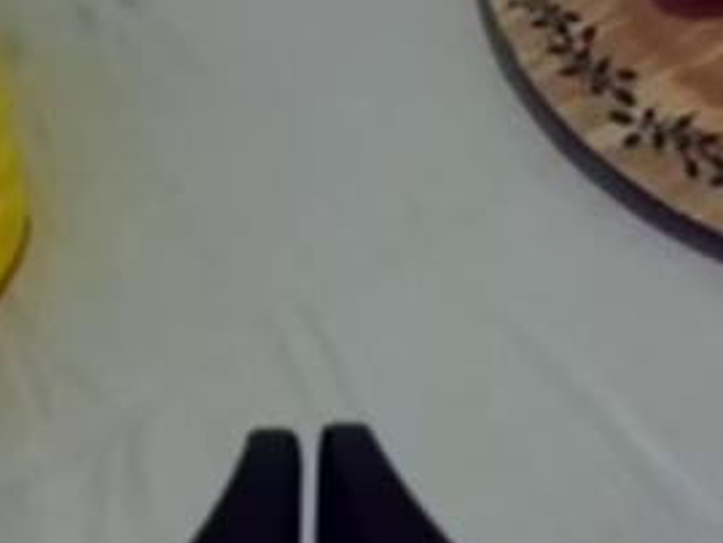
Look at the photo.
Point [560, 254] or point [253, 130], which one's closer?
point [560, 254]
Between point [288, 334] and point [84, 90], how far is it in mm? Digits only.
164
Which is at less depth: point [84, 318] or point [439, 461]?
point [439, 461]
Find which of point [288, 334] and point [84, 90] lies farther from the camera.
point [84, 90]
